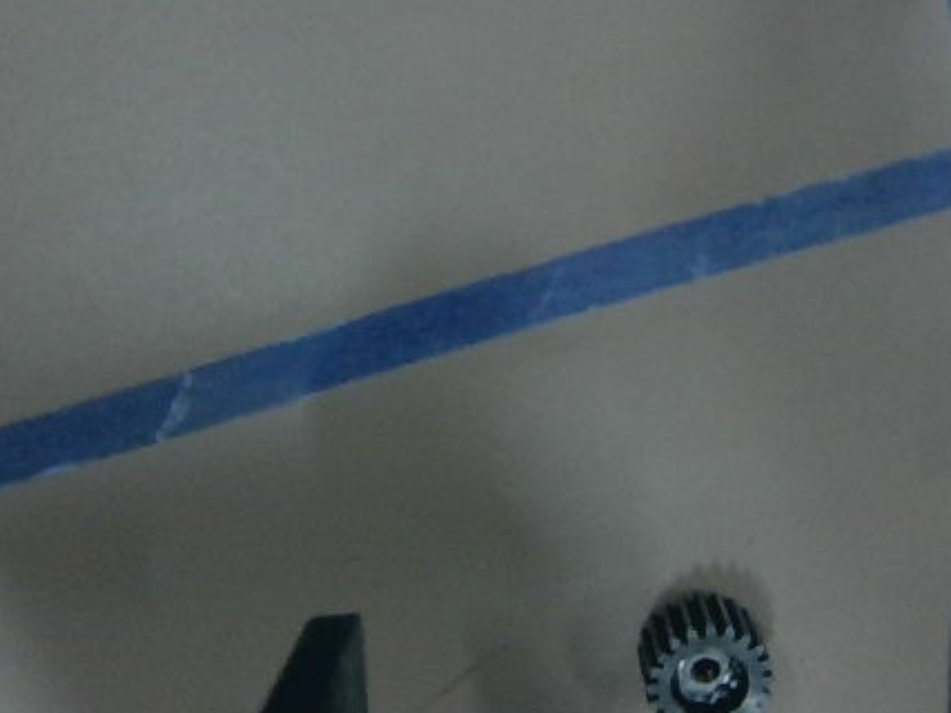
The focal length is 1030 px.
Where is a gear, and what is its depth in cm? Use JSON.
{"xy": [707, 671], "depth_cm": 17.8}
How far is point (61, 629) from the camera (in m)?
0.173
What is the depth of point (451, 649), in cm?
17.9
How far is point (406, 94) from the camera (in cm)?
15.7
